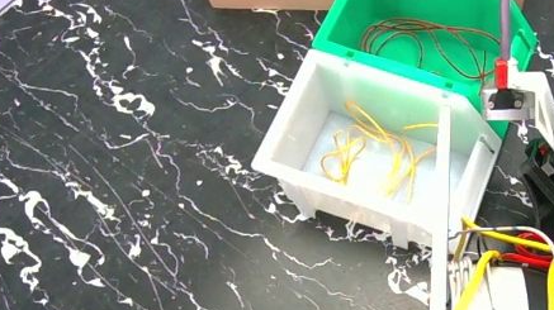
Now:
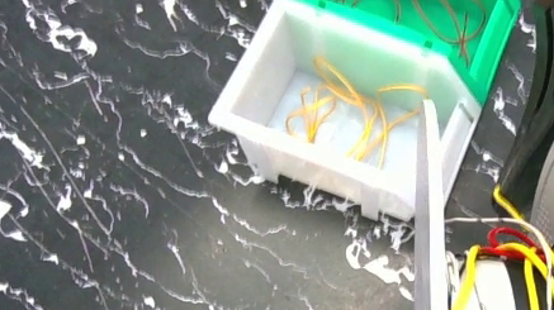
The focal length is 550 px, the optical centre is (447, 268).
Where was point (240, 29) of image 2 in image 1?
[279, 79]
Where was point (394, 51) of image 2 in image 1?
[421, 92]
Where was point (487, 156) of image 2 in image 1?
[514, 179]
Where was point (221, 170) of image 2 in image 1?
[270, 210]
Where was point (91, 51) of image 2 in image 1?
[150, 111]
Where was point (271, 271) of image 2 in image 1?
[321, 300]
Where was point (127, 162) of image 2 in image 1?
[186, 209]
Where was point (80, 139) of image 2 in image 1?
[145, 192]
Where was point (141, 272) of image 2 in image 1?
[205, 309]
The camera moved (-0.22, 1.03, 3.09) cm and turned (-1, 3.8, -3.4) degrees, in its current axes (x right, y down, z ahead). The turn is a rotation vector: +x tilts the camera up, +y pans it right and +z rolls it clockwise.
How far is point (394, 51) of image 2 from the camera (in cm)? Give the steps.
Match in image 1: (421, 92)
Lens distortion: small
Without the rotation = (421, 92) rotated by (1, -3.8, 3.4) degrees = (395, 78)
Parallax in y = 78 − 51 = 27 px
Pixels from centre = 78 − 268 = -190 px
Depth = (focal length × move down − pixels from centre × move ahead) ÷ parallax = (550 × 1.03 − (-190) × 3.09) ÷ 27 = (566.5 − (-587.1)) ÷ 27 = 1153.6 ÷ 27 = 42.7 cm
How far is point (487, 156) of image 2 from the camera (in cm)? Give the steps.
Match in image 1: (514, 179)
Lens distortion: small
Without the rotation = (514, 179) rotated by (1, -3.8, 3.4) degrees = (483, 173)
Parallax in y = 173 − 156 = 17 px
Pixels from centre = 173 − 268 = -95 px
Depth = (focal length × move down − pixels from centre × move ahead) ÷ parallax = (550 × 1.03 − (-95) × 3.09) ÷ 17 = (566.5 − (-293.55)) ÷ 17 = 860.05 ÷ 17 = 50.6 cm
